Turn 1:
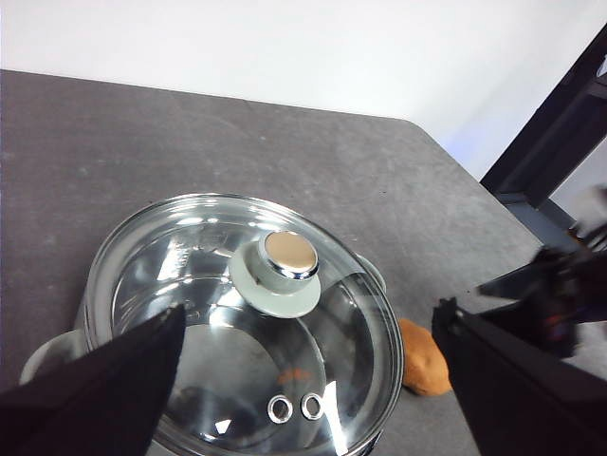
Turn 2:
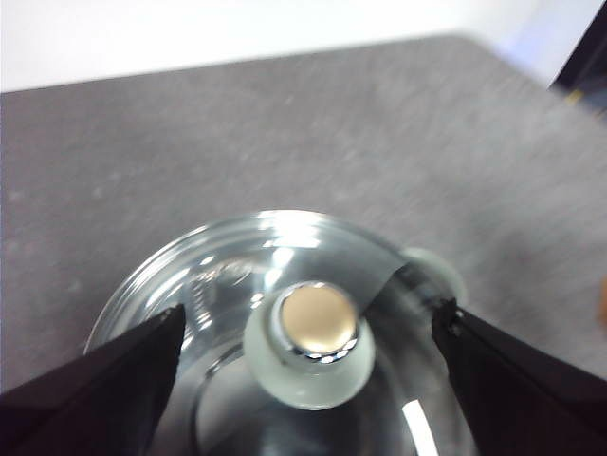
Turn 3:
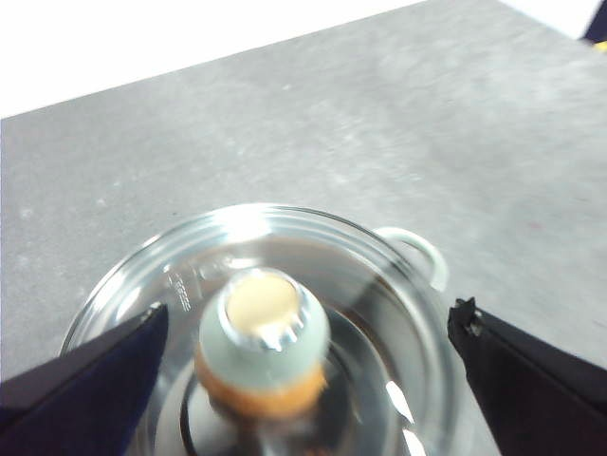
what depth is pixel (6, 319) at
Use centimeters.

41.3cm

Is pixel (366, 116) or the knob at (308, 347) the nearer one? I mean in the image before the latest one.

The knob at (308, 347)

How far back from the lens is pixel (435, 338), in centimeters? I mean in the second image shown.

13.4cm

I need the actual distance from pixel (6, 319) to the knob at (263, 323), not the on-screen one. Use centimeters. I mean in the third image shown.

33.7cm

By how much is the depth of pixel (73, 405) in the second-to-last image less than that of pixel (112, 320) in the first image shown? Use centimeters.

20.4cm

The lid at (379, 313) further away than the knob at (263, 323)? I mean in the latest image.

Yes

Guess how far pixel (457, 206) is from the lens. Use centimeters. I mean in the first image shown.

89.9cm

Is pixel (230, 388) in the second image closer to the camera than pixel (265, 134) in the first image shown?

Yes

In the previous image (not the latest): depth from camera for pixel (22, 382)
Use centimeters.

35.4cm

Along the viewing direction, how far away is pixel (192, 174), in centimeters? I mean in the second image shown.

52.9cm

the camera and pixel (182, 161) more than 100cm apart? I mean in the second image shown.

No

